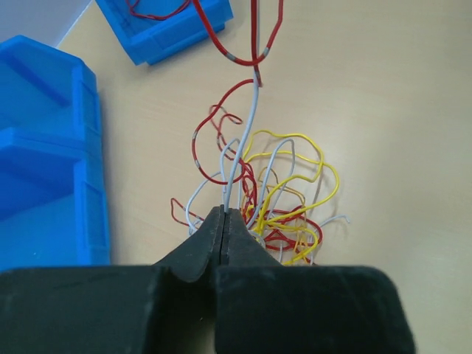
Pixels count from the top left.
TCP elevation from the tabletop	15.4 cm
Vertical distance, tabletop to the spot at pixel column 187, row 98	0.0 cm
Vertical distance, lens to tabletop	29.3 cm
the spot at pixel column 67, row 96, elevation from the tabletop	1.9 cm
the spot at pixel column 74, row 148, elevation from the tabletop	6.3 cm
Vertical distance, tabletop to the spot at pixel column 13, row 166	8.3 cm
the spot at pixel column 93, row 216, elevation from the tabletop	4.4 cm
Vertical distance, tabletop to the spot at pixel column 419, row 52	0.0 cm
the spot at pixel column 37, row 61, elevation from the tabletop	8.1 cm
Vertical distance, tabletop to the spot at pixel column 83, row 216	5.4 cm
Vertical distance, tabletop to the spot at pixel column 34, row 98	3.7 cm
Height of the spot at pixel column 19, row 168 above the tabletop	7.8 cm
